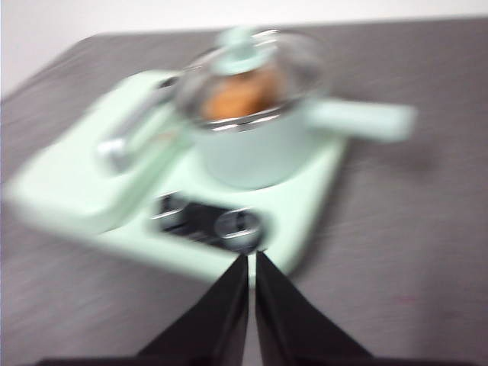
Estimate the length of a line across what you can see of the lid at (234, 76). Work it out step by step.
Physical size ≈ 14.9 cm
Edge pixels: (177, 88), (322, 60)
Apparent size = √((322 − 177)² + (88 − 60)²) = 148 px
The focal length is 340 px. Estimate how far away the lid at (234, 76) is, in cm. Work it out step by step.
Distance = focal length × physical size / apparent size = 340 × 14.9 / 148 = 34.2 cm
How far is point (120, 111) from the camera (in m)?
0.466
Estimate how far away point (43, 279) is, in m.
0.418
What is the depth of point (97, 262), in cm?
41.7
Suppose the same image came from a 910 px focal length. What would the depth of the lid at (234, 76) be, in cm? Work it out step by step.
Distance = focal length × physical size / apparent size = 910 × 14.9 / 148 = 91.6 cm
